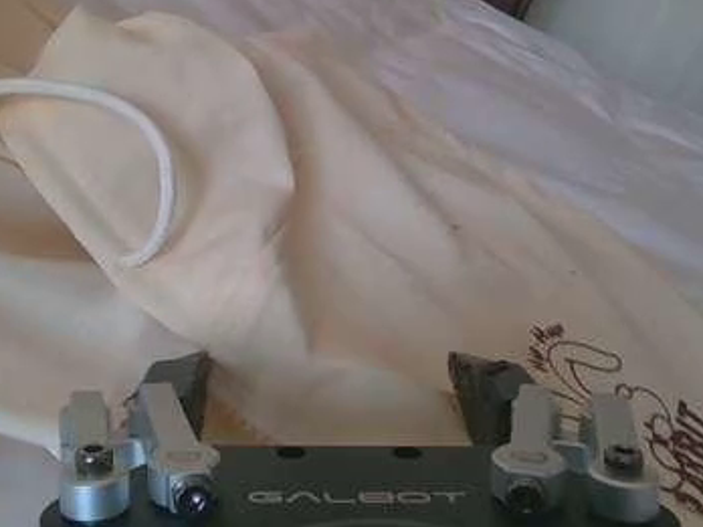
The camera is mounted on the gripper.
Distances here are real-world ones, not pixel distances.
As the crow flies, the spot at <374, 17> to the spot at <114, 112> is 716 mm.
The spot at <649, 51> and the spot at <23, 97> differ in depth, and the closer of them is the spot at <23, 97>.
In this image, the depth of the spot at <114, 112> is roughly 225 mm.
